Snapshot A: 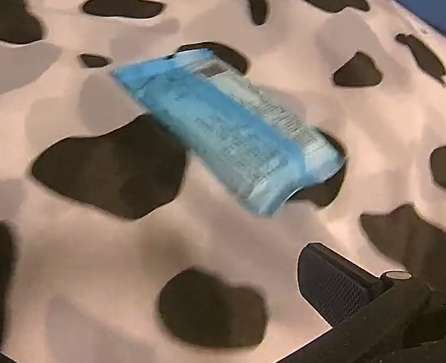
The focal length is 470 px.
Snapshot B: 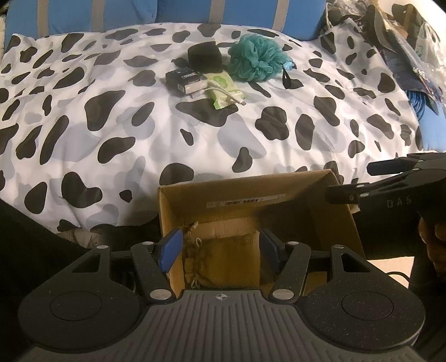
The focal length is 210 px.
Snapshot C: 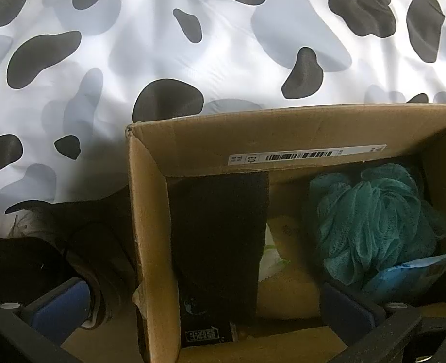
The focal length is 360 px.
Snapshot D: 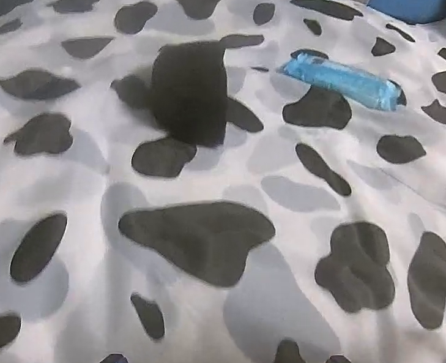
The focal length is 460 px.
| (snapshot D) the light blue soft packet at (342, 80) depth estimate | 484 mm. |
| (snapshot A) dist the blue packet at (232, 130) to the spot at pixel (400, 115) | 126 mm. |
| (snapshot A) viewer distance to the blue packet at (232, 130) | 259 mm. |
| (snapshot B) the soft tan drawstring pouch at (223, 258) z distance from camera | 326 mm. |
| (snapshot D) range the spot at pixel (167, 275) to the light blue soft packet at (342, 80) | 312 mm. |
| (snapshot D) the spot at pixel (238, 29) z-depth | 568 mm. |
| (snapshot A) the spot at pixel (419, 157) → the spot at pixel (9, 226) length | 253 mm. |
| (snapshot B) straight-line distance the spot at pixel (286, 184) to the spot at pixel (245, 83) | 235 mm. |
